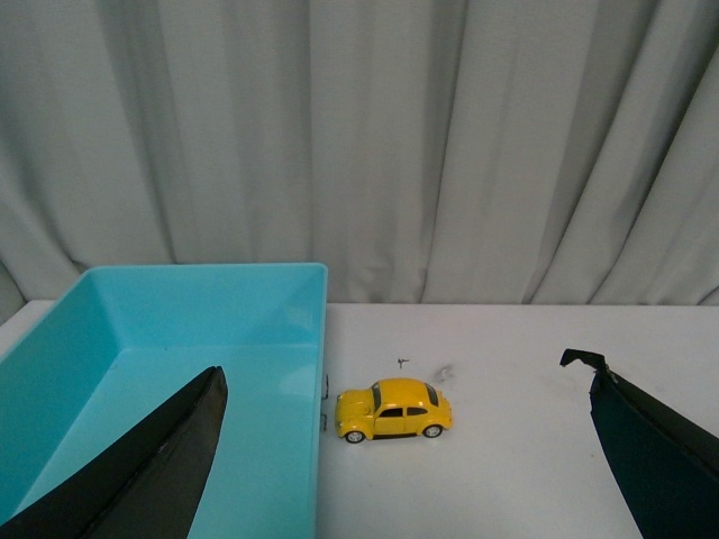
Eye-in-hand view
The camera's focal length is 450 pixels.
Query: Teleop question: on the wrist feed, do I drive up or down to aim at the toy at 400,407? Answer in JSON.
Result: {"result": "down"}
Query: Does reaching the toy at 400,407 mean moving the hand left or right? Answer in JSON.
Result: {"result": "right"}
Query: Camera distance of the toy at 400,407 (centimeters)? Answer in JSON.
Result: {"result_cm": 38.5}
